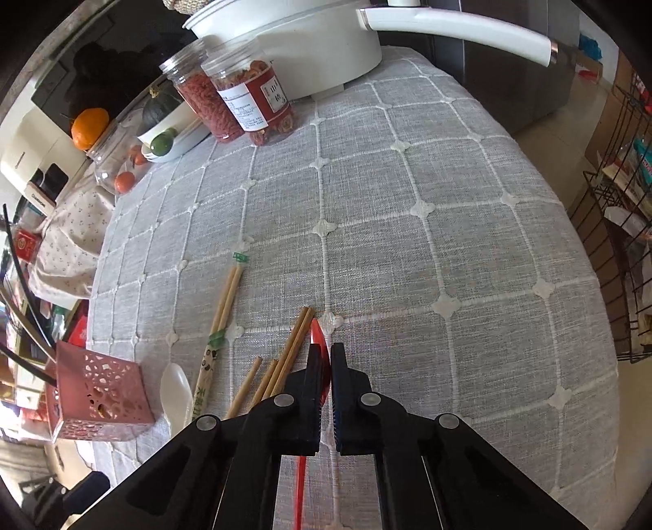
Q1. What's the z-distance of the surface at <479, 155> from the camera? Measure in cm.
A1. 15.9 centimetres or so.

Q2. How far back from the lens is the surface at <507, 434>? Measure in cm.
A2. Roughly 9.7 centimetres.

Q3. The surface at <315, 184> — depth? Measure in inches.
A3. 7.7 inches or so.

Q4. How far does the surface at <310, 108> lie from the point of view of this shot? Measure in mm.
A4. Roughly 238 millimetres from the viewpoint.

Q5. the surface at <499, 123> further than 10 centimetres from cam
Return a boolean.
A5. true

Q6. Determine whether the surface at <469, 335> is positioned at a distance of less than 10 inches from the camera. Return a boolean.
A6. true

